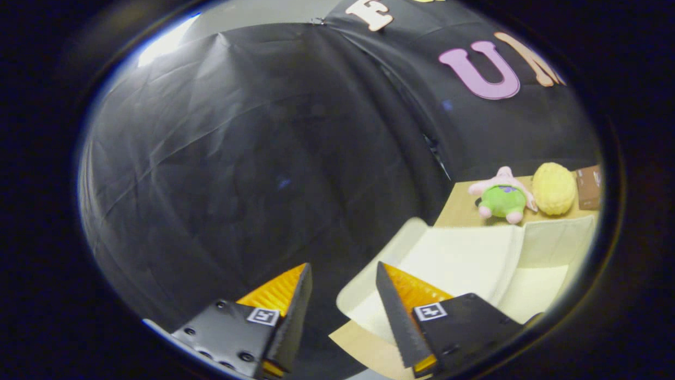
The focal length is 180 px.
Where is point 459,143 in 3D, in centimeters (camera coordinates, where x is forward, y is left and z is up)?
(65.5, -55.5, 25.1)

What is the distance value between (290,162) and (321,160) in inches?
3.26

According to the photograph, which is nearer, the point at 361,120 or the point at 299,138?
the point at 299,138

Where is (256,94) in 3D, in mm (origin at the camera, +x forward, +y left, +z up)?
(392, 226, 303)

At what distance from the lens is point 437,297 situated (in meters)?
0.07

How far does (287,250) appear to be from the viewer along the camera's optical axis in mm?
369

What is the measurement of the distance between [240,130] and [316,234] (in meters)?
0.34

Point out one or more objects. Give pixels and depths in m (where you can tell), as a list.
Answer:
- cream storage box (471,259)
- black cloth wall (264,155): 0.384 m
- yellow knitted ball (553,189)
- wooden table (460,209): 0.474 m
- small brown box (589,185)

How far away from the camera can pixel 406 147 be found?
63.8 cm

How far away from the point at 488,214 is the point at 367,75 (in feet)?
2.45

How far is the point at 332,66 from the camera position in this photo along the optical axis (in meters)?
0.53

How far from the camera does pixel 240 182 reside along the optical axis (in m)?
0.35

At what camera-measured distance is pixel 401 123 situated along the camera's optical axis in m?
0.65

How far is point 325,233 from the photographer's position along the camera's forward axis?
0.42 metres

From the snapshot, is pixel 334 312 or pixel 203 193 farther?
pixel 334 312

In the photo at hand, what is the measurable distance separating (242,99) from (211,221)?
36.0 cm

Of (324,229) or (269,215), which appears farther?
(324,229)

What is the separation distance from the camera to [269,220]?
14.37 inches
